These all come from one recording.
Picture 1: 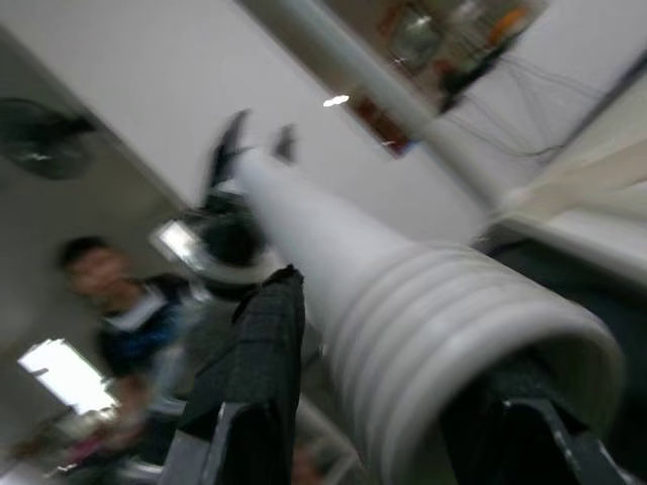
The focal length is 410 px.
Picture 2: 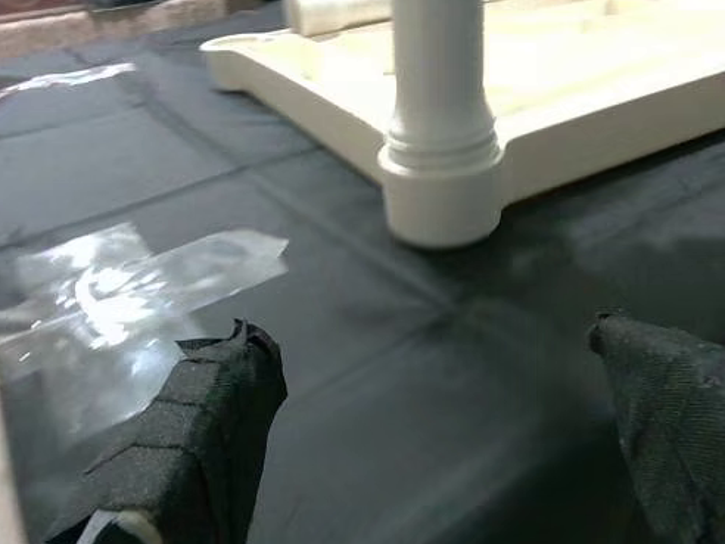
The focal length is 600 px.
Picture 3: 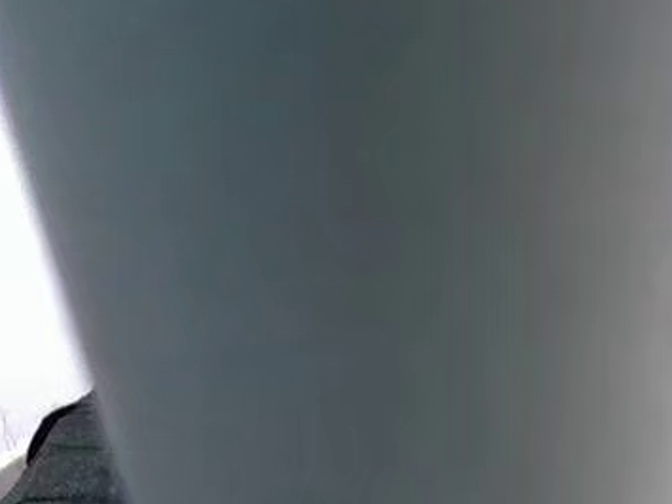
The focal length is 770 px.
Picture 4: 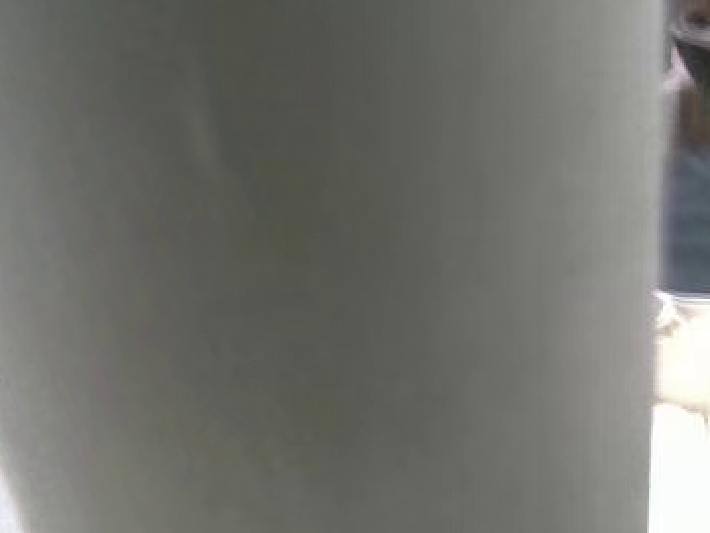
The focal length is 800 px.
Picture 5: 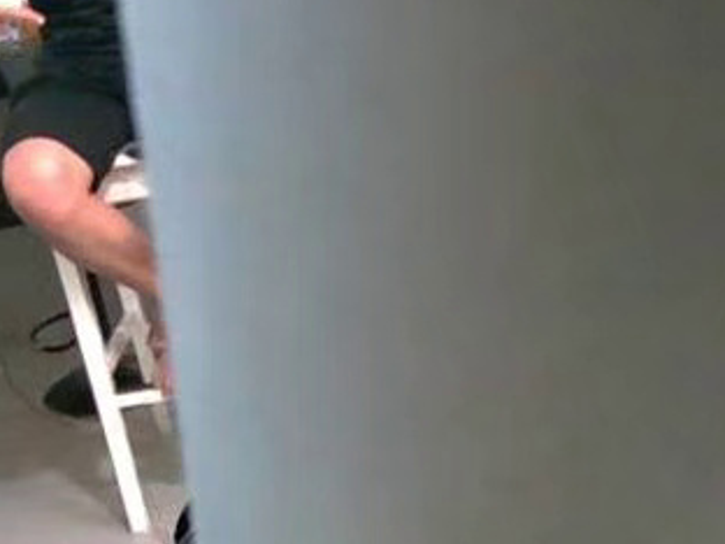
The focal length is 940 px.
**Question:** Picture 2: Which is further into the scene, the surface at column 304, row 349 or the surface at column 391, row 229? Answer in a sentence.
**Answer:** Of the surface at column 304, row 349 and the surface at column 391, row 229, the more distant from the viewpoint is the surface at column 391, row 229.

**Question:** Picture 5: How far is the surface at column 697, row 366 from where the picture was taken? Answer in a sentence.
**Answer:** The distance from the camera to the surface at column 697, row 366 is 4.2 cm.

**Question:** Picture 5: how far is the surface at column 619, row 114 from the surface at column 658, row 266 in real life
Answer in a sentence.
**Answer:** The distance separating the surface at column 658, row 266 and the surface at column 619, row 114 is roughly 0.7 cm.

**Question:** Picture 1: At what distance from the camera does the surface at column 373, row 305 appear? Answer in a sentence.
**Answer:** The surface at column 373, row 305 lies at roughly 7.6 cm from the camera.

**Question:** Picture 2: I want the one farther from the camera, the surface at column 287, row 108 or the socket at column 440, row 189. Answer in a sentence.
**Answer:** Checking the surface at column 287, row 108 against the socket at column 440, row 189, the farther from the camera turns out to be the surface at column 287, row 108.

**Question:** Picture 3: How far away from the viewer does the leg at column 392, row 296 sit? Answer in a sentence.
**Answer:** Measured from the camera, the leg at column 392, row 296 is 4.8 cm away.

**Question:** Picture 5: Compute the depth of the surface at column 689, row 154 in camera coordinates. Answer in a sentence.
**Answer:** The range from the camera to the surface at column 689, row 154 is 3.9 cm.

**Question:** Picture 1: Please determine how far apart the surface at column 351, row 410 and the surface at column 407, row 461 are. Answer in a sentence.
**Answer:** In the real scene, the surface at column 351, row 410 and the surface at column 407, row 461 are separated by 1.4 cm, point to point.

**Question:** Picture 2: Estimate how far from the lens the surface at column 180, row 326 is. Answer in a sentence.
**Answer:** Relative to the camera, the surface at column 180, row 326 sits at a depth of 20.7 cm.

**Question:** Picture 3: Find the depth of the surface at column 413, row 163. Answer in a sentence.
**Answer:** In camera coordinates, the surface at column 413, row 163 has a depth of 4.5 cm.

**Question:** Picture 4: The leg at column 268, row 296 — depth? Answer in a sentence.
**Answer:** The camera is separated from the leg at column 268, row 296 by 4.9 cm.

